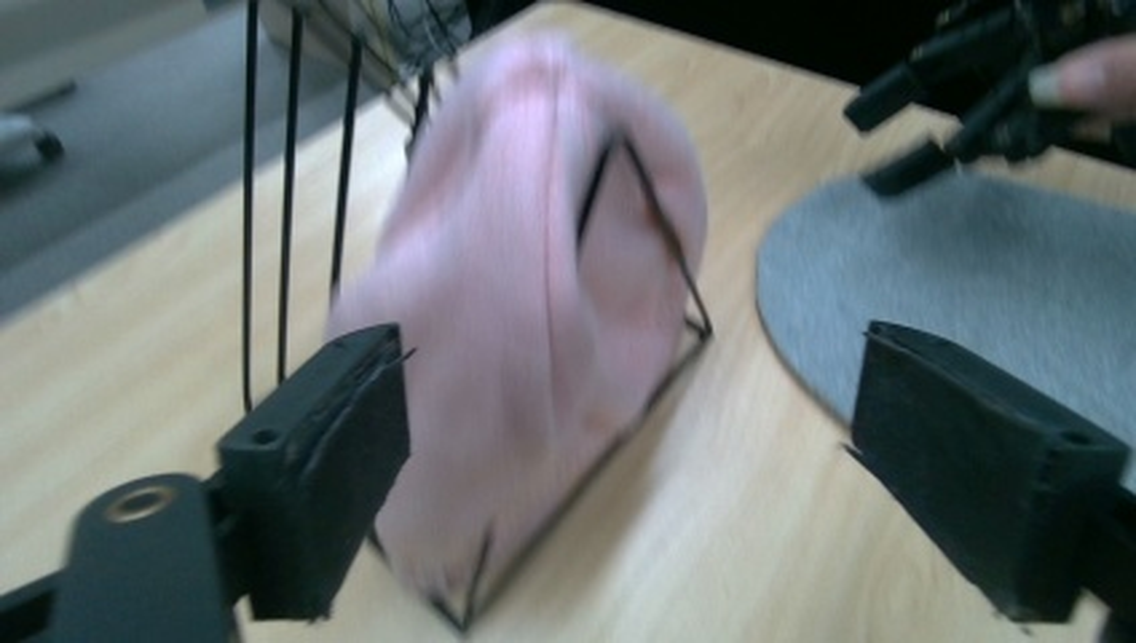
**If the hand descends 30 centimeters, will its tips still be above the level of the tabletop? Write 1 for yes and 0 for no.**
0

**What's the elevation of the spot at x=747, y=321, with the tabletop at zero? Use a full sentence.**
Relative to the tabletop, the height of the spot at x=747, y=321 is 0.0 centimeters.

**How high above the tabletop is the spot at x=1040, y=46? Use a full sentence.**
Measured up from the tabletop, the spot at x=1040, y=46 is at 12.2 centimeters.

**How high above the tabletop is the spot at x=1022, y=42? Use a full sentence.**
Relative to the tabletop, the height of the spot at x=1022, y=42 is 11.9 centimeters.

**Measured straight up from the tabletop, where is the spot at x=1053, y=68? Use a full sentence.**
Relative to the tabletop, the height of the spot at x=1053, y=68 is 11.7 centimeters.

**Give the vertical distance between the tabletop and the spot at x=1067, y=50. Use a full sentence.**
The spot at x=1067, y=50 is 12.2 centimeters above the tabletop.

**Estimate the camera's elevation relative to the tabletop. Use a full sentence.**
The camera is 25.9 centimeters above the tabletop.

